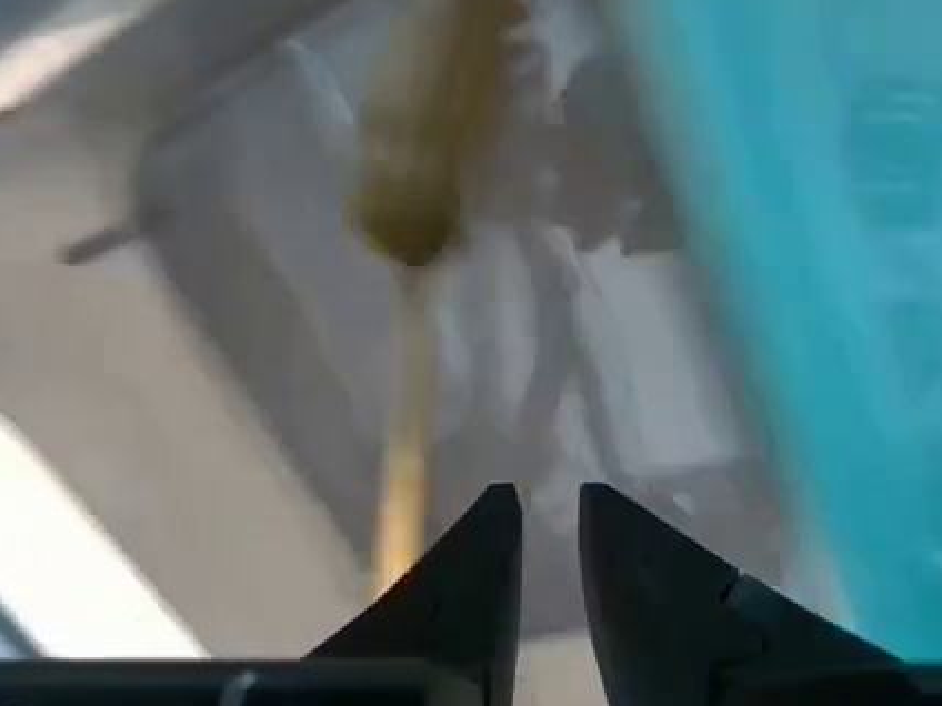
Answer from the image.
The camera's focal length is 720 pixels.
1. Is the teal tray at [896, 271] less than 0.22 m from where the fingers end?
yes
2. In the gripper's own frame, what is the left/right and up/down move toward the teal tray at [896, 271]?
0.071 m to the right, 0.026 m up
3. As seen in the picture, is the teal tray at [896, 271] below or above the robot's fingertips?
above
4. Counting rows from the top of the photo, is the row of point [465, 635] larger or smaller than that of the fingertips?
larger
